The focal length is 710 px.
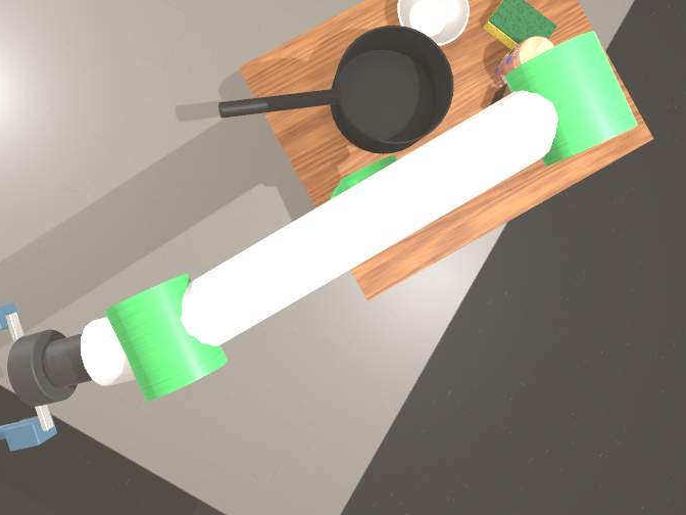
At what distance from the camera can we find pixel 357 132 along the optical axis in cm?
102.2

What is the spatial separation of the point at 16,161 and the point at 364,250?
0.674 metres

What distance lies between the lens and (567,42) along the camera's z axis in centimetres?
59.3

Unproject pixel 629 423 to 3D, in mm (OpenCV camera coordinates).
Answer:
(781, 454, 2006)

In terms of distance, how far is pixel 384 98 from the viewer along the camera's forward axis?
1.111m

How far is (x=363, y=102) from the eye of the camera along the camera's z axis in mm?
1106

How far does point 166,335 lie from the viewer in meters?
0.595

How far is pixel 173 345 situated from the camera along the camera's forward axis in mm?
595

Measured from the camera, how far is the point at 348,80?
1.104 m

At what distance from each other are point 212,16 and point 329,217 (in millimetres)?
611

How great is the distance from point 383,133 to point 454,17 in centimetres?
21.1

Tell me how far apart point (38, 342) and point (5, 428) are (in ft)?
0.343

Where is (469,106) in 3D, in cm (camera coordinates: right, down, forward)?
(19.7, -23.6, 113.2)

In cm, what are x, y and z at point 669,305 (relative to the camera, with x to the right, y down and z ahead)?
(89.8, 13.1, 203.2)

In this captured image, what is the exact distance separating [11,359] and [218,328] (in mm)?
203

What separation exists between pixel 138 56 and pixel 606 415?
1571mm

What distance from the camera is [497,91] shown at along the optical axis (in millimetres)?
1125

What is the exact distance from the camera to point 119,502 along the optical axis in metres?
1.819
